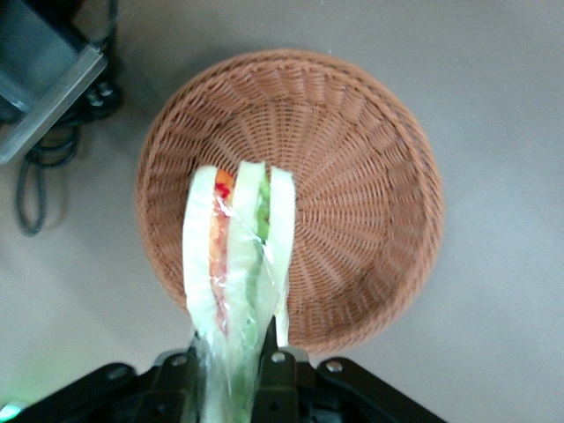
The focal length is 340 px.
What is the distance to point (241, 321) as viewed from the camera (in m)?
0.130

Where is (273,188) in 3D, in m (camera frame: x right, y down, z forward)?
(-0.005, -0.013, 0.156)

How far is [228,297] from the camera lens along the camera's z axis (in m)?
0.132

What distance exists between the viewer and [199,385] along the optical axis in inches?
4.78

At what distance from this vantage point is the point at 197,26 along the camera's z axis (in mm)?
343

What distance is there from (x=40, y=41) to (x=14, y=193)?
0.215 m

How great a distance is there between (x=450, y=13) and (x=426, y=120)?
0.092m

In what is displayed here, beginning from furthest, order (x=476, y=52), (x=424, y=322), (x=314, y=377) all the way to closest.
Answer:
(x=424, y=322)
(x=476, y=52)
(x=314, y=377)

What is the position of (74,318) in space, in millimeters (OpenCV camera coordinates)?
(-287, 140, 464)

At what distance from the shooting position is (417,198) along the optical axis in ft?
0.982

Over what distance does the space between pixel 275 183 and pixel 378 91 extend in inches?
6.53

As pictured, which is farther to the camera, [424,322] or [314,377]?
[424,322]

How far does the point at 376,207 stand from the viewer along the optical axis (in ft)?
1.115

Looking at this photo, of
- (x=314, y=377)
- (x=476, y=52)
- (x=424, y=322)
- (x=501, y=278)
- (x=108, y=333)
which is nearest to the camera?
(x=314, y=377)

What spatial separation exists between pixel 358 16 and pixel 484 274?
283 millimetres

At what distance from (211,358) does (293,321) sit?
24.8cm

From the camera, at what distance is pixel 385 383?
102mm

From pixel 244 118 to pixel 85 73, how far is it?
0.474 feet

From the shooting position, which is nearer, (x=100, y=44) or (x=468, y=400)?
(x=100, y=44)

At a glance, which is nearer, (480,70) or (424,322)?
(480,70)

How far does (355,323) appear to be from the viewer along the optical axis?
33.7 centimetres

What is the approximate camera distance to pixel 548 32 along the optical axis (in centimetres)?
29.3

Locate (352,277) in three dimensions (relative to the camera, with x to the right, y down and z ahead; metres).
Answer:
(0.072, 0.065, 0.362)
